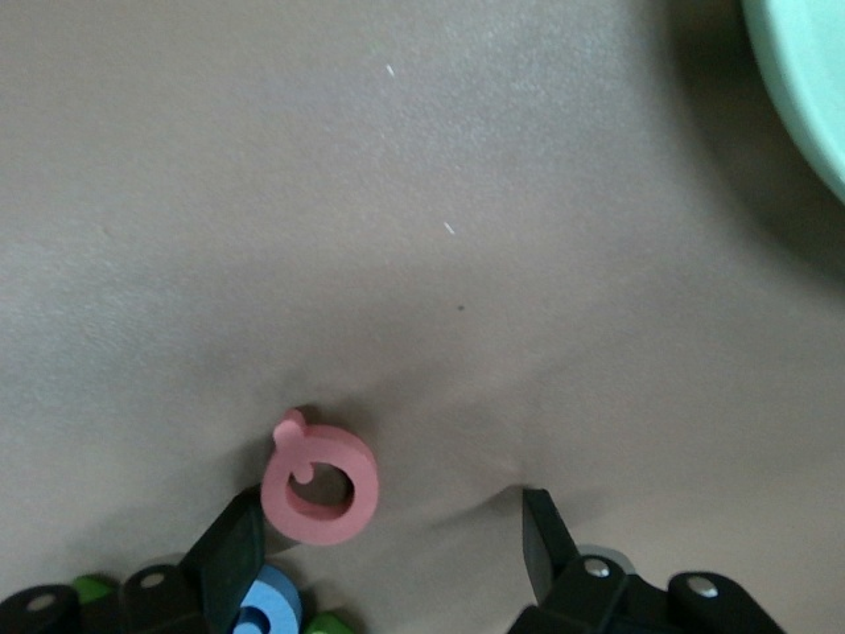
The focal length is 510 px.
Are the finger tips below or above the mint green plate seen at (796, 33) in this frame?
Below

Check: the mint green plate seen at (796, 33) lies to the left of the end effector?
No

